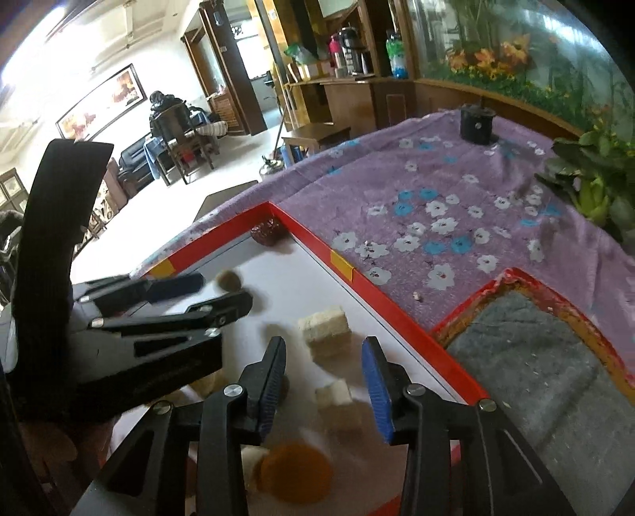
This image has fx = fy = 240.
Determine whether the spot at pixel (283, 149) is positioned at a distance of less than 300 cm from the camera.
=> Yes
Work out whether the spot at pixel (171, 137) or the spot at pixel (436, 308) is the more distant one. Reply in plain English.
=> In terms of distance to the camera, between the spot at pixel (171, 137) and the spot at pixel (436, 308) the larger belongs to the spot at pixel (171, 137).
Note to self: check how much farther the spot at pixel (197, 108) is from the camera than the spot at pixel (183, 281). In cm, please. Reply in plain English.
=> The distance from the camera to the spot at pixel (197, 108) minus the distance to the spot at pixel (183, 281) comes out to 262.5 cm.
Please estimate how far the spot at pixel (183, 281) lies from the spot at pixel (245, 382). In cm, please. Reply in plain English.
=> A straight line from the spot at pixel (183, 281) to the spot at pixel (245, 382) would be 12.5 cm long.
